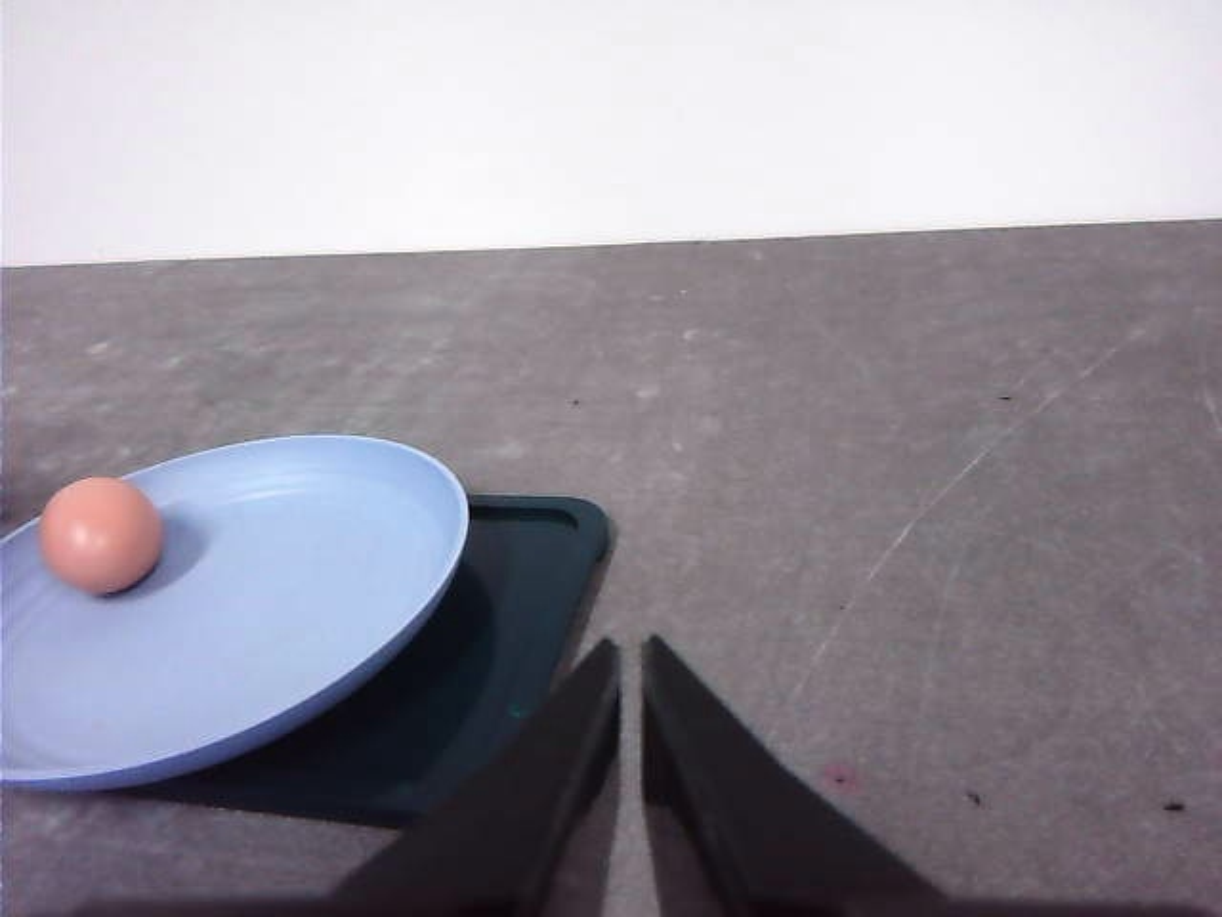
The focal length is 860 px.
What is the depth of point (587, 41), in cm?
63.9
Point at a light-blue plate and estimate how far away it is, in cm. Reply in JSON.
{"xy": [289, 595], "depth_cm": 34.0}
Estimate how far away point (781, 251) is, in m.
0.666
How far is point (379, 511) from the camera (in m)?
0.376
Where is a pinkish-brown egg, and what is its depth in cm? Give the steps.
Location: (104, 535)
Edges: (57, 492), (142, 577)
Apparent size = √((142 - 57)² + (577 - 492)²) = 120 px
Real size ≈ 4.5 cm
Distance from the camera = focal length · real size / apparent size = 860 · 4.5 / 120 = 32.2 cm
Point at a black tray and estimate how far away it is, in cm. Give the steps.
Location: (506, 648)
Edges: (264, 811), (608, 518)
Apparent size = √((608 - 264)² + (811 - 518)²) = 452 px
Real size ≈ 16.5 cm
Distance from the camera = focal length · real size / apparent size = 860 · 16.5 / 452 = 31.4 cm
